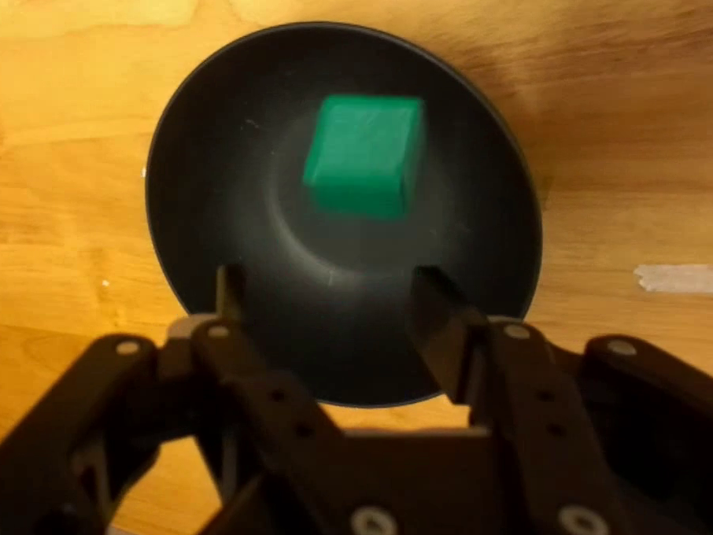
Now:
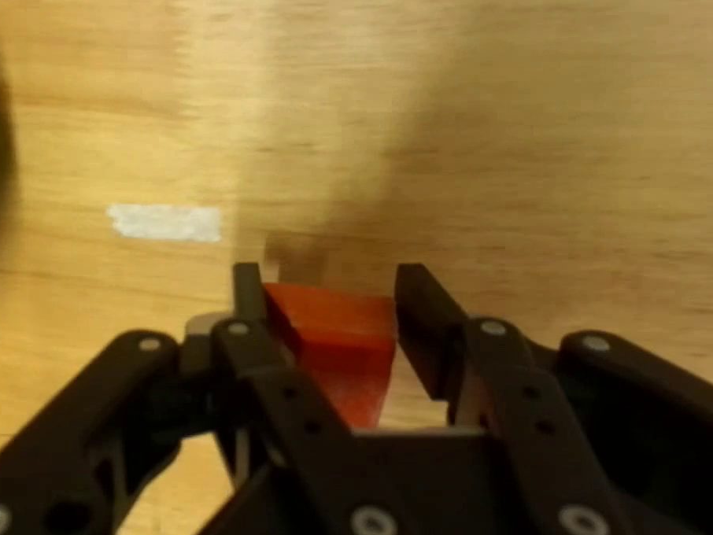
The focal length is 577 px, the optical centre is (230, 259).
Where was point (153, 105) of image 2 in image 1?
[706, 185]
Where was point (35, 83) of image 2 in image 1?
[581, 174]
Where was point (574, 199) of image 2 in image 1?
out of view
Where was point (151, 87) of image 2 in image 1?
[707, 171]
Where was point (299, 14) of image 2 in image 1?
out of view
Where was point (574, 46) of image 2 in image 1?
out of view
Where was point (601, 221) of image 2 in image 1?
out of view
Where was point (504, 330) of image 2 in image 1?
on the gripper
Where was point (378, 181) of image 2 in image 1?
out of view
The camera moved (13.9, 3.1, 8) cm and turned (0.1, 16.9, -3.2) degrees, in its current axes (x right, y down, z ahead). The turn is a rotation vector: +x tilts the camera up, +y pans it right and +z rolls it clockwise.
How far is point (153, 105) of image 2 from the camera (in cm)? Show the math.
In image 1: (706, 185)
Lens distortion: small
With the camera's turn undone = (706, 185) rotated by (-0.1, -16.9, 3.2) degrees = (473, 216)
Shift in x = 473 - 153 = 320 px
Pixels from centre = 473 - 230 = 243 px
Depth = (focal length * move right - pixels from centre * move ahead) / shift = (577 * 13.9 - 243 * 8) / 320 = (8020.3 - 1944) / 320 = 6076.3 / 320 = 19.0 cm
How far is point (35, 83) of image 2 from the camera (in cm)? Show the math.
In image 1: (581, 174)
Lens distortion: small
With the camera's turn undone = (581, 174) rotated by (-0.1, -16.9, 3.2) degrees = (382, 198)
Shift in x = 382 - 35 = 347 px
Pixels from centre = 382 - 230 = 152 px
Depth = (focal length * move right - pixels from centre * move ahead) / shift = (577 * 13.9 - 152 * 8) / 347 = (8020.3 - 1216) / 347 = 6804.3 / 347 = 19.6 cm
